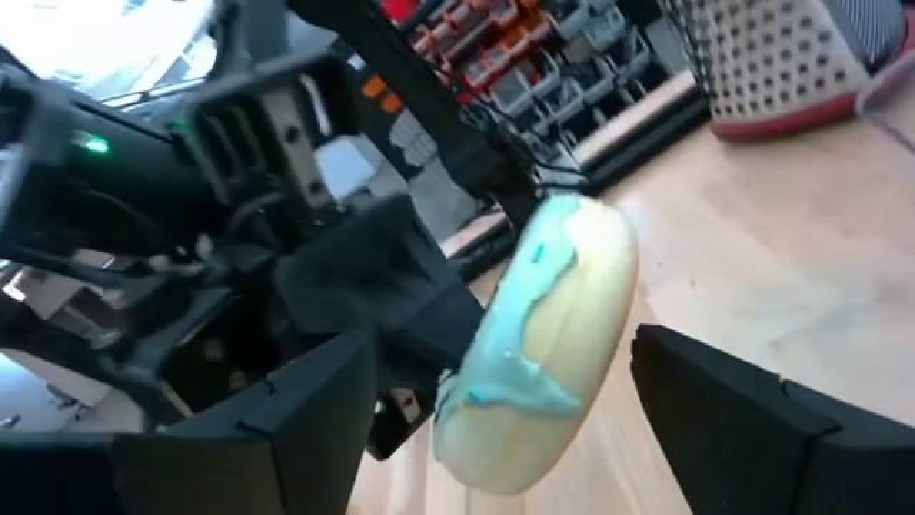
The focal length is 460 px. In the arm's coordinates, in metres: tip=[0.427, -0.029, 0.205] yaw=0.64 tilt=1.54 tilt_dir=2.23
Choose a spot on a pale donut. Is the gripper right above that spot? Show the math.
Pale donut: at (516, 399)
Where the gripper would land: below the image
Offset right in the image ≈ -0.005 m
Offset up in the image ≈ -0.010 m (as if seen from straight overhead; perspective puts the point's pixel above the landing spot)
Image right, in the arm's axes = (cos(yaw), sin(yaw)) = (cos(0.64), sin(0.64)) = (0.802, 0.597)
Image up, in the arm's axes = (-sin(yaw), cos(yaw)) = (-0.597, 0.802)
Move = offset right · image right + offset up · image up = -0.005 · (0.802, 0.597) + (-0.010) · (-0.597, 0.802) = (0.002, -0.011) m
New position = tip + move = (0.427, -0.029) + (0.002, -0.011) = (0.429, -0.040) m
Distance to move = √(0.002² + (-0.011)²) = 0.011 m
Lined up (within 0.02 m)? 0.011 < 0.02, so yes
